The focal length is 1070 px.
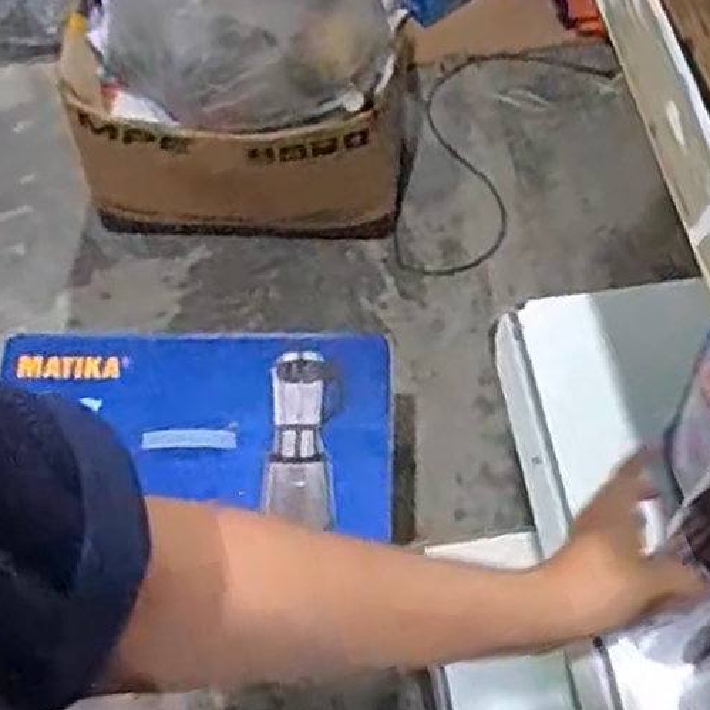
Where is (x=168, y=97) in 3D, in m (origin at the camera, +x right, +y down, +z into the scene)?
(-0.231, -0.321, 1.326)

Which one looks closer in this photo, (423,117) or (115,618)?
(115,618)

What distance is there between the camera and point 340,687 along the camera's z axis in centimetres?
126.5

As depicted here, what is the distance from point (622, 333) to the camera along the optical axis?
850mm

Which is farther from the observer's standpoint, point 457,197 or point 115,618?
point 457,197

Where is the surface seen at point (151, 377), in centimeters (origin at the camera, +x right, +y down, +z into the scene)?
(-21.3, 2.3, 113.2)

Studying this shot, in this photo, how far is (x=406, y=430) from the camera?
4.868 feet

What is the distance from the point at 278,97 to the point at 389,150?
18.7cm

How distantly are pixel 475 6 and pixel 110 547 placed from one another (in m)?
1.636

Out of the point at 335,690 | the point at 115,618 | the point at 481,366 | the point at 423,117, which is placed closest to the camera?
the point at 115,618

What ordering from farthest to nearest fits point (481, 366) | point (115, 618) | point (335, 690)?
point (481, 366) → point (335, 690) → point (115, 618)

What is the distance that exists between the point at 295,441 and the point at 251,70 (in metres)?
0.462

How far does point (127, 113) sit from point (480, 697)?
82.4cm

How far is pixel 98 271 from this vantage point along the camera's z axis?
1.570m

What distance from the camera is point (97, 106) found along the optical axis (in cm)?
138.1

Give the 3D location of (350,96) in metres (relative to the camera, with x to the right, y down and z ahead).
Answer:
(-0.005, -0.317, 1.299)

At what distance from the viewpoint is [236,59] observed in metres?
1.262

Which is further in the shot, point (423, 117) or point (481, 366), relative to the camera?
point (423, 117)

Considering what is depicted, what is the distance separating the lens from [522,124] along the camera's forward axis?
1734 mm

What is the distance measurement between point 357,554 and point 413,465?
101.4 cm

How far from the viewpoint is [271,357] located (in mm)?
1137

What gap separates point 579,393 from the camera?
0.879m

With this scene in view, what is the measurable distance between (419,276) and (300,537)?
1142 mm
